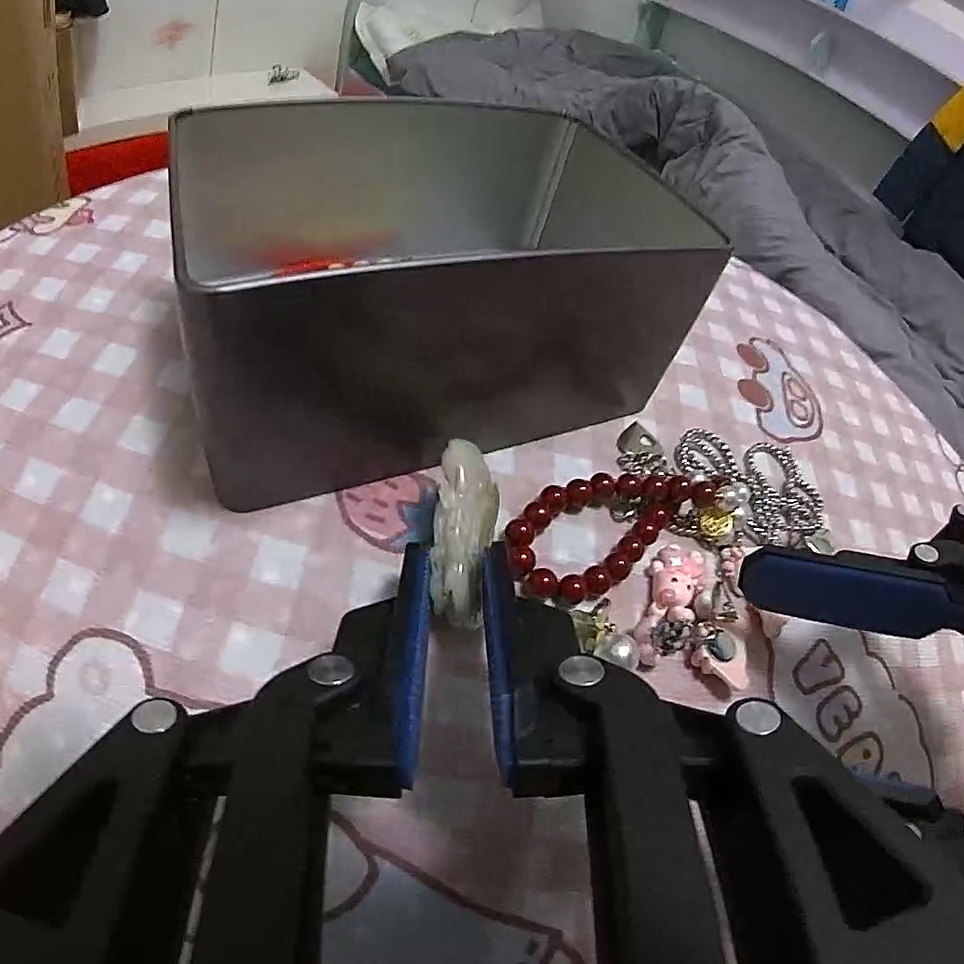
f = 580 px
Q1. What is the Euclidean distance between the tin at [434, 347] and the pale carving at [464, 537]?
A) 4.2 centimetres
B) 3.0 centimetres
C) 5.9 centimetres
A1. A) 4.2 centimetres

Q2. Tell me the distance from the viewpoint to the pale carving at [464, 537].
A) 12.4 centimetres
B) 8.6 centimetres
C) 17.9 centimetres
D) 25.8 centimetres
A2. A) 12.4 centimetres

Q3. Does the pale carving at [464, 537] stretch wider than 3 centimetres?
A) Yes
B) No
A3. B) No

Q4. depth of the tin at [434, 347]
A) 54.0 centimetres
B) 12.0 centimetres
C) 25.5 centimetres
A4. B) 12.0 centimetres

